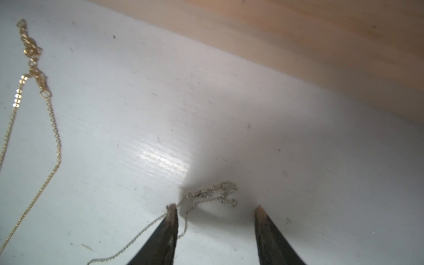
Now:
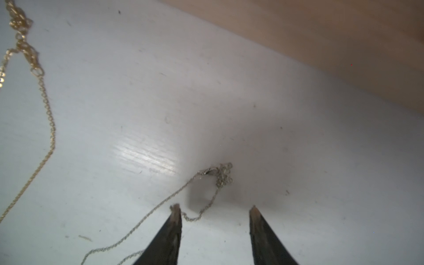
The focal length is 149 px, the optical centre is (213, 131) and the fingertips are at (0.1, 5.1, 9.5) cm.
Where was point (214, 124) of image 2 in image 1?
[207, 144]
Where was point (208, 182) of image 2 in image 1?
[204, 201]
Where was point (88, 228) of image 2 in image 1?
[89, 238]
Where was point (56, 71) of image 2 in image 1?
[61, 93]
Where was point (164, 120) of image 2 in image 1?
[156, 140]
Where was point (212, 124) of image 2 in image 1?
[205, 144]
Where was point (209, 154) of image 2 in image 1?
[202, 174]
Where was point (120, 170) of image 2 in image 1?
[117, 186]
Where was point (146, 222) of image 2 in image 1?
[142, 238]
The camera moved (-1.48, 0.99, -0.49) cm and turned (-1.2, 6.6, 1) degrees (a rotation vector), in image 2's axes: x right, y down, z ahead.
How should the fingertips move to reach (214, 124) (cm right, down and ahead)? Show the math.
Same point in image 1: (207, 144)
Lens distortion: small
Without the rotation = (207, 144) rotated by (1.2, -6.6, -1) degrees = (190, 141)
Disparity in x = 190 - 214 = -24 px
Pixels from centre = 190 - 213 = -23 px
Depth = (focal length * move right - pixels from centre * move ahead) / disparity = (149 * (-1.48) - (-23) * (-0.49)) / (-24) = (-220.52 - 11.27) / (-24) = -231.79 / (-24) = 9.7 cm
Right of the camera = (x - centre x) * depth / focal length = (214 - 213) * 9.7 / 149 = 0.1 cm
Down from the camera = (y - centre y) * depth / focal length = (124 - 131) * 9.7 / 149 = -0.5 cm
Offset = (right, down, depth) - fingertips = (0.1, -0.5, 9.7) - (0.1, 5.1, 9.5) = (0.0, -5.6, 0.2) cm
Would closing now pinch that exact spot? no
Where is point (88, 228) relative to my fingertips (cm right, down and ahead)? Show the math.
Same point in image 1: (89, 238)
Lens distortion: small
Without the rotation = (89, 238) rotated by (1.2, -6.6, -1) degrees = (61, 247)
Disparity in x = 61 - 88 = -27 px
Pixels from centre = 61 - 213 = -152 px
Depth = (focal length * move right - pixels from centre * move ahead) / disparity = (149 * (-1.48) - (-152) * (-0.49)) / (-27) = (-220.52 - 74.48) / (-27) = -295 / (-27) = 10.9 cm
Right of the camera: about -9.2 cm
Down from the camera: about 6.6 cm
Offset = (right, down, depth) - fingertips = (-9.2, 6.6, 10.9) - (0.1, 5.1, 9.5) = (-9.3, 1.5, 1.4) cm
Would closing now pinch that exact spot? no
